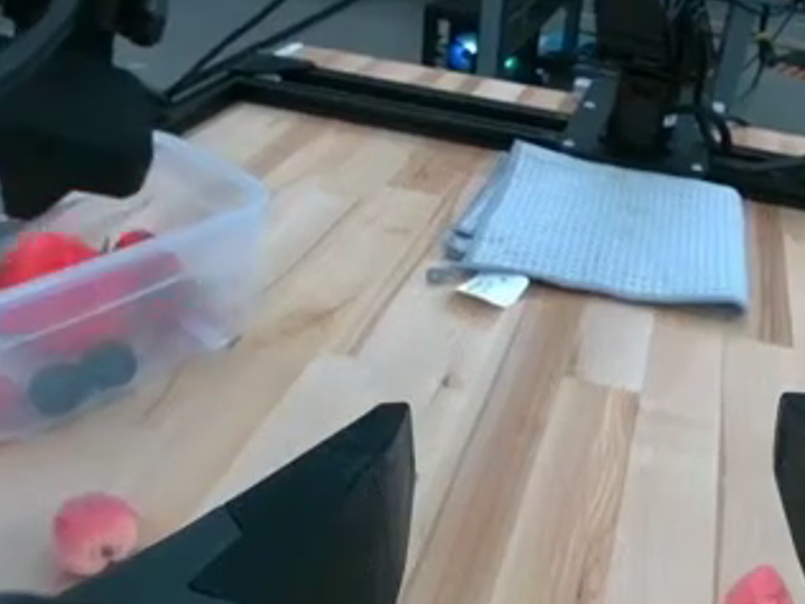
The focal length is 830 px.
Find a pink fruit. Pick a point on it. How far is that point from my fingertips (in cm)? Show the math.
Where the fingertips would meet: pixel (592, 436), depth ~ 11.0 cm
Pink fruit: pixel (95, 521), depth ~ 31.1 cm
Ahead = object depth - fingertip depth = 31.1 - 11.0 = 20.1 cm
Right of the fingertips ~ -17.0 cm
Down from the fingertips ~ 6.8 cm
Straight-line distance = sqrt(ahead**2 + right**2 + down**2) = sqrt(20.1**2 + (-17.0)**2 + 6.8**2) = 27.2 cm
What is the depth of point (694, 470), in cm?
40.8
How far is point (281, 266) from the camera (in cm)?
52.3
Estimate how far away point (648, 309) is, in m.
0.532
